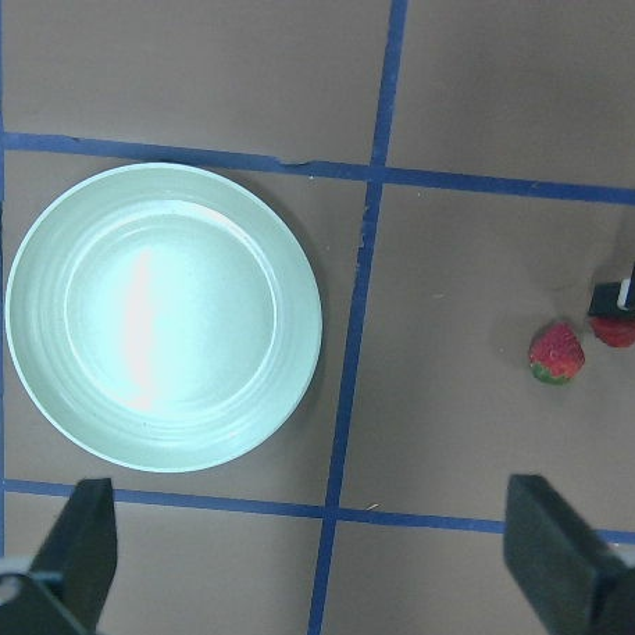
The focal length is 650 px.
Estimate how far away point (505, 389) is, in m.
0.44
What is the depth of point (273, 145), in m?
0.40
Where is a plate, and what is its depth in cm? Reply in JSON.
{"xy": [163, 313], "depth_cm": 42.2}
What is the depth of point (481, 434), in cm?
44.8
